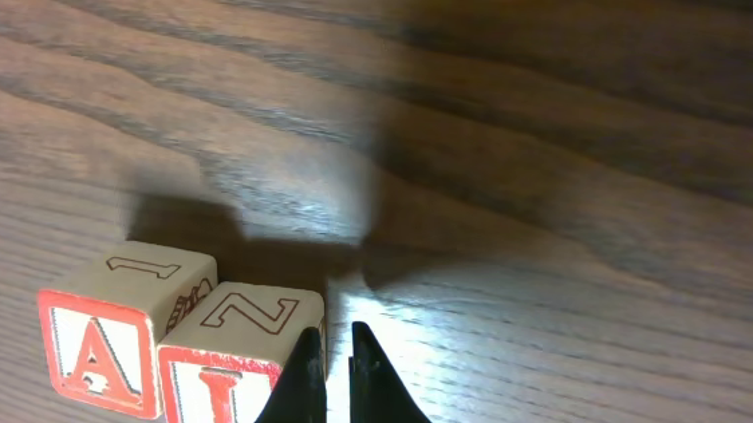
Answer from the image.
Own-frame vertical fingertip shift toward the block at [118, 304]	up
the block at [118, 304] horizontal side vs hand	left
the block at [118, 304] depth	94 millimeters
